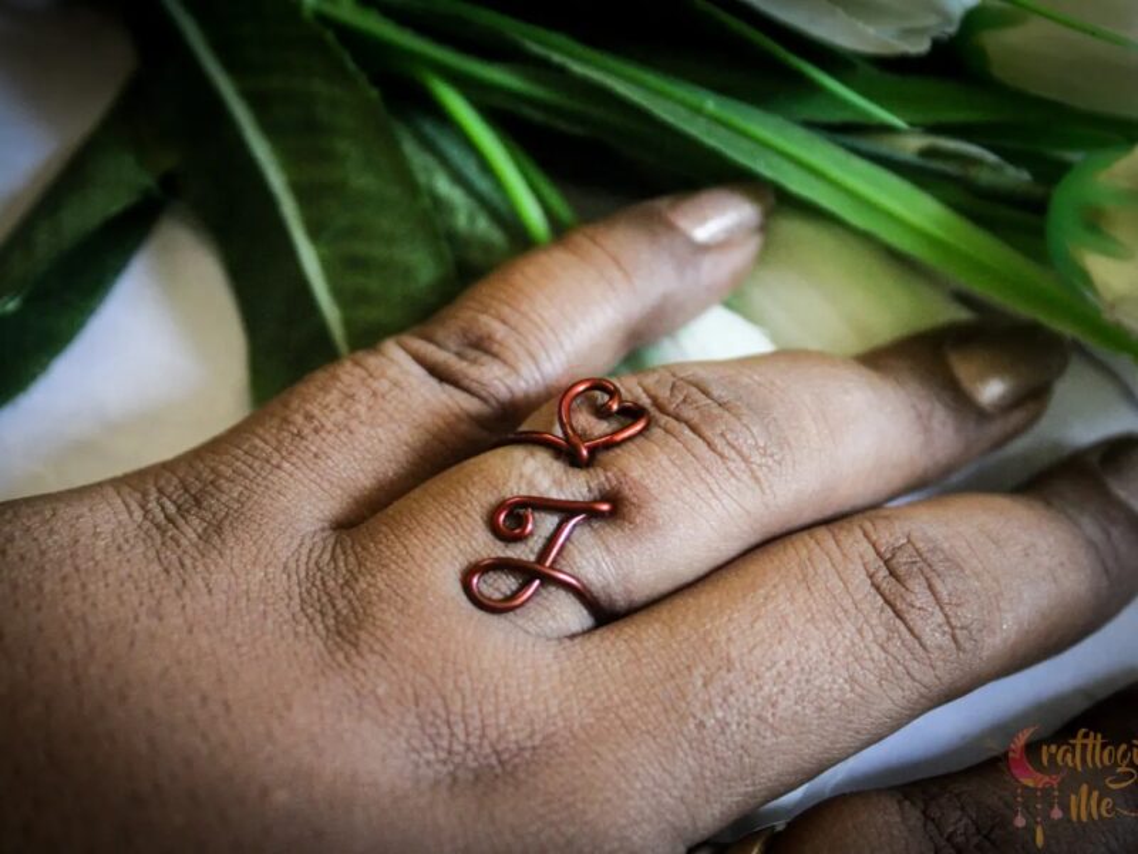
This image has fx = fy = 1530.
longest dimension the wire heart shape
(in centimetres)
I make the wire heart shape about 1.3 centimeters.
Estimate the camera's range to the wire heart shape. (in centimetres)
13.6 centimeters from the camera.
